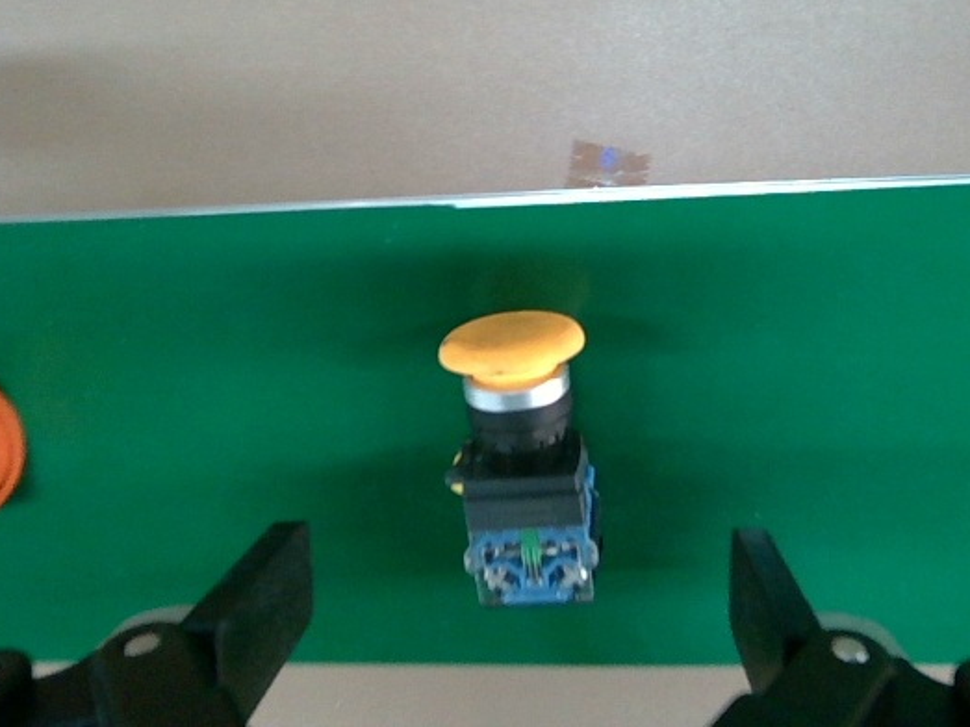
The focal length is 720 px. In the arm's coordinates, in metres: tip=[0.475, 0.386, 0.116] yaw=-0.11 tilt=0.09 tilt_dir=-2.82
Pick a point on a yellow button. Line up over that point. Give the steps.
Yellow button: at (514, 459)
Going straight down, the gripper lands at: (532, 524)
Offset right in the image ≈ -0.005 m
Offset up in the image ≈ 0.015 m
Image right, in the arm's axes = (cos(yaw), sin(yaw)) = (cos(-0.11), sin(-0.11)) = (0.994, -0.110)
Image up, in the arm's axes = (-sin(yaw), cos(yaw)) = (0.110, 0.994)
Move = offset right × image right + offset up × image up = -0.005 × (0.994, -0.110) + 0.015 × (0.110, 0.994) = (-0.003, 0.015) m
Target = tip + move = (0.475, 0.386) + (-0.003, 0.015) = (0.472, 0.401) m
Length of the move = √((-0.003)² + 0.015²) = 0.015 m
Lined up already (within 0.02 m)? 0.015 < 0.02, so yes
